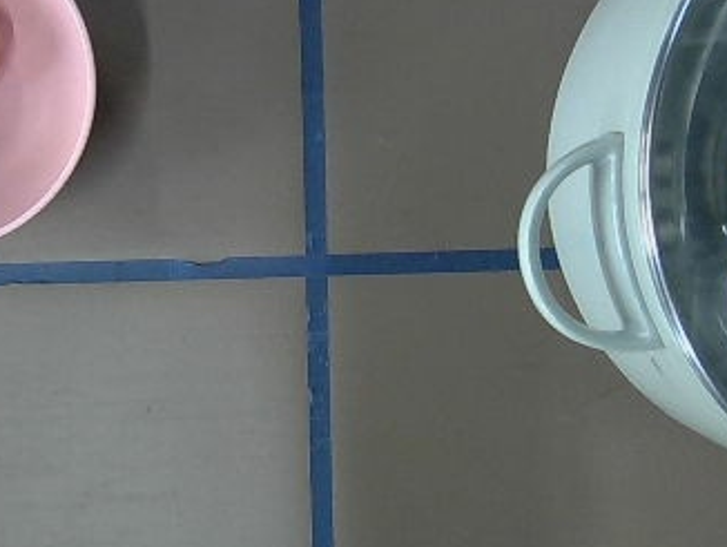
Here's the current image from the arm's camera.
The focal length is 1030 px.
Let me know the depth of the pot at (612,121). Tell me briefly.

Roughly 35.8 centimeters from the viewpoint.

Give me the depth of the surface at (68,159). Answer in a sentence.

I'd estimate 40.8 centimeters.

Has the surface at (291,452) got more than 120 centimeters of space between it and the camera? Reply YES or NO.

NO

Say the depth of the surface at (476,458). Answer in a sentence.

It's roughly 47.9 centimeters from the lens.

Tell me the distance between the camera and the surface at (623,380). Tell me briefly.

Roughly 47.9 centimeters from the viewpoint.

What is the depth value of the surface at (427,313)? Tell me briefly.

Maybe 47.2 centimeters.

